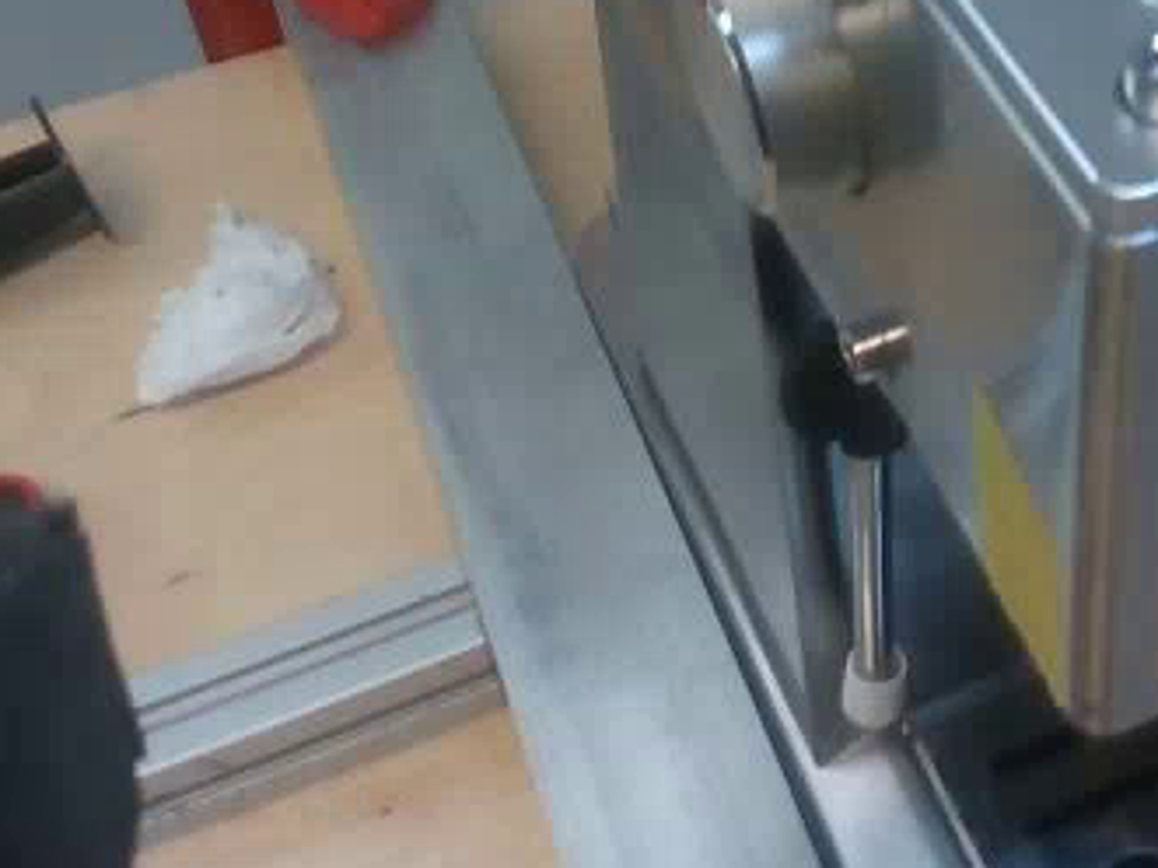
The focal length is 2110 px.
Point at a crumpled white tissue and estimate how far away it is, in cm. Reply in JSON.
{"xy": [239, 302], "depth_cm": 60.0}
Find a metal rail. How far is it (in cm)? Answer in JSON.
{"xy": [467, 372], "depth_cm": 54.8}
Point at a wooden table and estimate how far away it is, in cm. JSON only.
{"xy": [309, 477], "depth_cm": 58.6}
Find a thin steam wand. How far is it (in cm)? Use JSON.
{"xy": [858, 547], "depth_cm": 40.5}
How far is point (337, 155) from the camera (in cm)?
60.9
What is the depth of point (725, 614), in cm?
49.6
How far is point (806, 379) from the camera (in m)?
0.37
